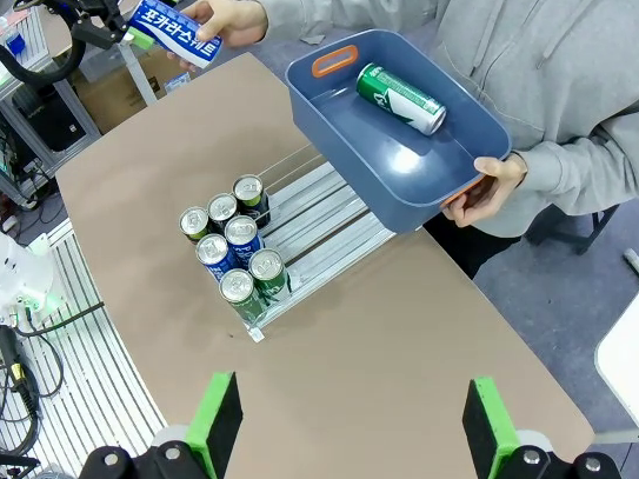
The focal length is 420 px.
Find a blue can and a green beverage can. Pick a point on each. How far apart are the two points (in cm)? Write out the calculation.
Blue can: pixel (243, 235), depth ≈ 64.1 cm
Green beverage can: pixel (268, 271), depth ≈ 62.1 cm
Difference across the image ≈ 7.0 cm
Depth difference = 64.1 - 62.1 = 2.0 cm
Total distance = √(difference across the image² + depth difference²) = √(7.0² + 2.0²) = 7.3 cm
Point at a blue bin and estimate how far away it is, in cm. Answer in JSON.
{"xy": [405, 173], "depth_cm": 58.3}
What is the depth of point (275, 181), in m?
0.843
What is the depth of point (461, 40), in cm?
58.4
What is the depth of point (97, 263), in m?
0.780
